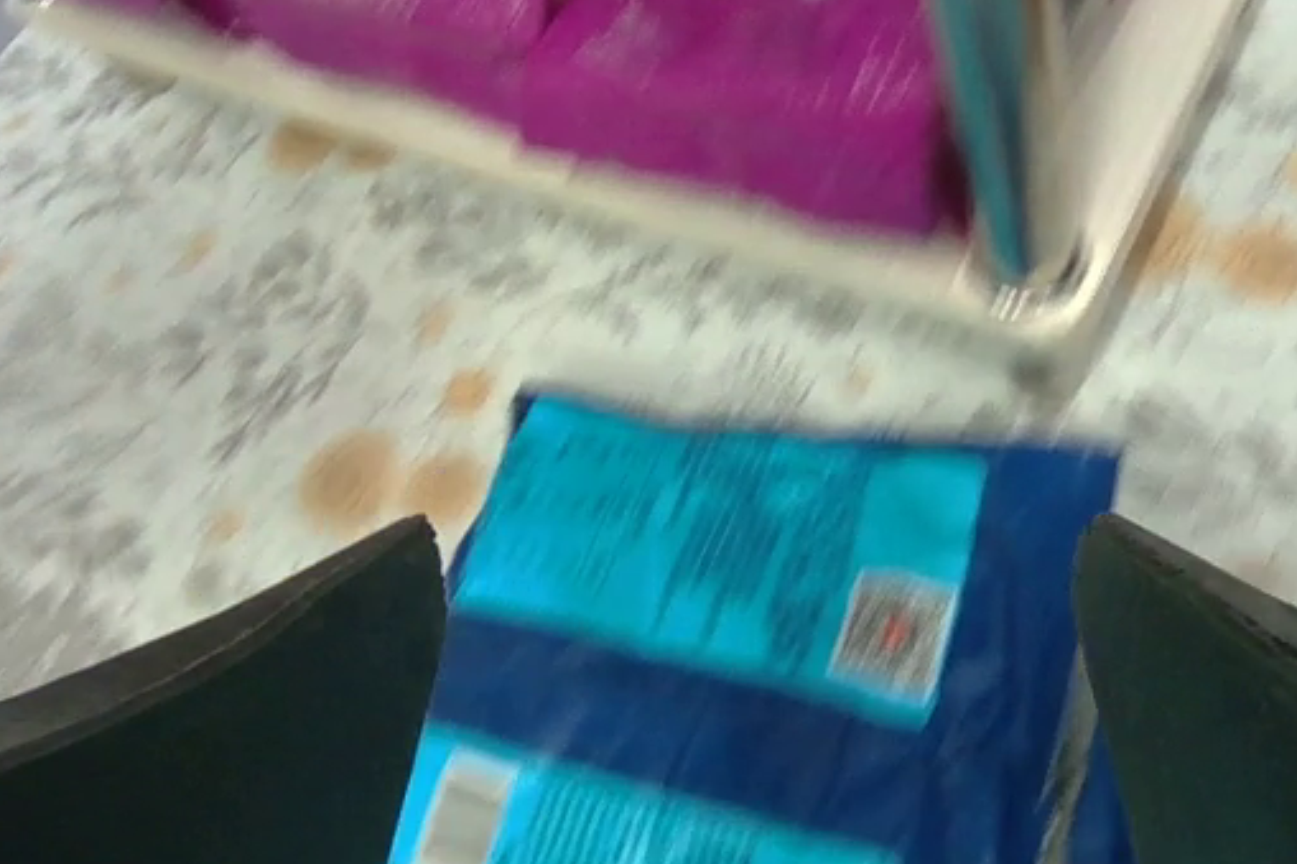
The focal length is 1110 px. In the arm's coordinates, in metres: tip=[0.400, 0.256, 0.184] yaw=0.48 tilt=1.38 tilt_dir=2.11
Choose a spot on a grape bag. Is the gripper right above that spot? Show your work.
Grape bag: pixel (732, 801)
Going straight down, the gripper lands at: (929, 755)
Offset right in the picture ≈ -0.048 m
Offset up in the picture ≈ -0.011 m
Picture right, in the arm's axes = (cos(yaw), sin(yaw)) = (cos(0.48), sin(0.48)) = (0.887, 0.462)
Picture up, in the arm's axes = (-sin(yaw), cos(yaw)) = (-0.462, 0.887)
Move = offset right * picture right + offset up * picture up = -0.048 * (0.887, 0.462) + (-0.011) * (-0.462, 0.887) = (-0.037, -0.032) m
Target = tip + move = (0.400, 0.256) + (-0.037, -0.032) = (0.363, 0.224) m
Distance to move = sqrt((-0.037)^2 + (-0.032)^2) = 0.049 m
Lined up (within 0.02 m)? 0.049 >= 0.02, so no
